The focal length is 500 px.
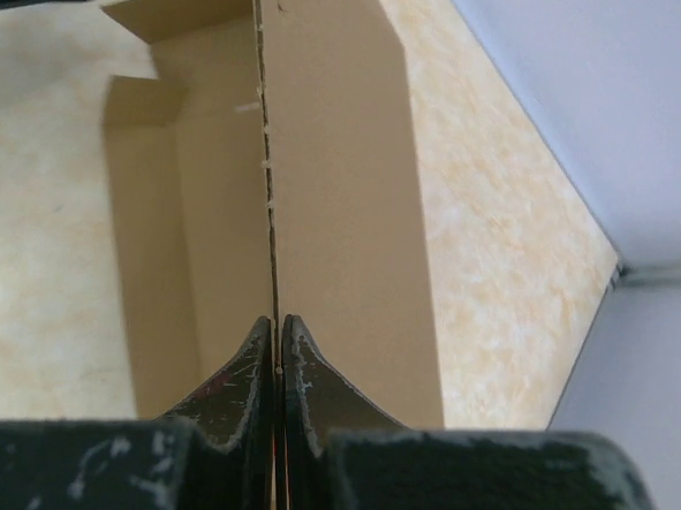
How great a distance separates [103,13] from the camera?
1.317 feet

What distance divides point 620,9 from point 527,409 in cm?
48.8

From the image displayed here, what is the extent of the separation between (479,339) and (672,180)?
1.193 feet

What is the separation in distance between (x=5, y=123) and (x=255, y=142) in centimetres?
19.1

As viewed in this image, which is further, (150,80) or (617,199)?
(617,199)

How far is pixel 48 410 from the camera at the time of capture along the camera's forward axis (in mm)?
348

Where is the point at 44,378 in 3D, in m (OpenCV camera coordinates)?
(-0.219, 0.091, 0.348)

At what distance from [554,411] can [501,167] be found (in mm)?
334

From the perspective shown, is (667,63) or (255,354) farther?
(667,63)

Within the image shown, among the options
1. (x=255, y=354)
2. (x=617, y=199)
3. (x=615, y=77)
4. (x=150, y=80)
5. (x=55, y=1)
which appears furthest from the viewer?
(x=617, y=199)

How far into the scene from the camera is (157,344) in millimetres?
381

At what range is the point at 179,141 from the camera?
14.88 inches

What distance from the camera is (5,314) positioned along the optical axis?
0.338 metres

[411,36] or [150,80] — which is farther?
[411,36]

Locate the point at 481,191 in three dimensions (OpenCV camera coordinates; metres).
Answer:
(0.176, -0.080, 0.650)

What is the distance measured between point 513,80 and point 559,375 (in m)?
0.411

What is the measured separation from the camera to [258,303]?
0.350 meters

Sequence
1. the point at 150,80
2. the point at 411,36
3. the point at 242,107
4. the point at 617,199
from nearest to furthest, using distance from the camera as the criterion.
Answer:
the point at 242,107 → the point at 150,80 → the point at 411,36 → the point at 617,199

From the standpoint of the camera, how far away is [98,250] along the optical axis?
0.380 m

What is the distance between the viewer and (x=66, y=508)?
0.028 m

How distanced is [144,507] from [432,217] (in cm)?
58.1

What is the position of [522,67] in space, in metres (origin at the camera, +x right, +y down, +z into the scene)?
(0.248, -0.258, 0.706)

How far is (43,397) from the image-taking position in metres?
0.347
